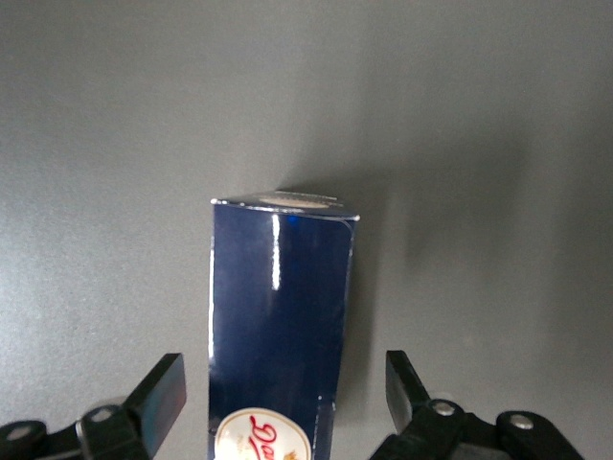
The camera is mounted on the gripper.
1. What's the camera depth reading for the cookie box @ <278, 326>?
100 mm
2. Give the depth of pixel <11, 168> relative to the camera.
233 mm
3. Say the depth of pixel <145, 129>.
223 mm
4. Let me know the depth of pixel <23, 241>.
239 mm
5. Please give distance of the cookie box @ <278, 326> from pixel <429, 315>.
152 mm
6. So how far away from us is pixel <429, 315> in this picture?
226 mm
